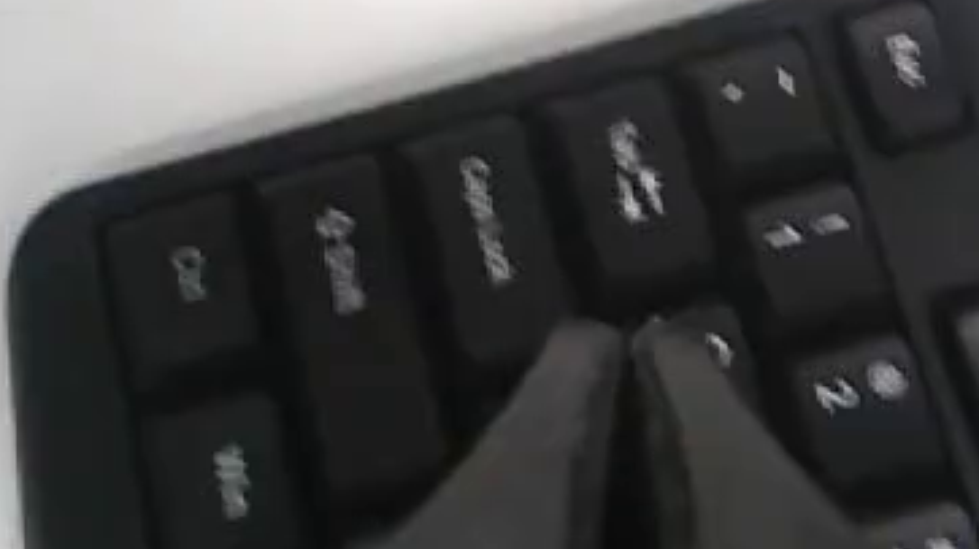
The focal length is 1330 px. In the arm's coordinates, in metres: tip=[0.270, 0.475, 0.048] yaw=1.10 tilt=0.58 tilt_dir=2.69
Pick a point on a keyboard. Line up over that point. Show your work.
Keyboard: pixel (837, 177)
Going straight down, the gripper lands at: (615, 468)
Error right in the image: about 0.027 m
Error up in the image: about 0.037 m
Image right, in the arm's axes = (cos(yaw), sin(yaw)) = (cos(1.10), sin(1.10)) = (0.454, 0.891)
Image up, in the arm's axes = (-sin(yaw), cos(yaw)) = (-0.891, 0.454)
Move = error right * image right + error up * image up = 0.027 * (0.454, 0.891) + 0.037 * (-0.891, 0.454) = (-0.021, 0.041) m
Goal = tip + move = (0.270, 0.475) + (-0.021, 0.041) = (0.249, 0.516) m
Distance to move = sqrt((-0.021)^2 + 0.041^2) = 0.046 m
Lined up before the move (within 0.02 m)? 0.046 >= 0.02, so no
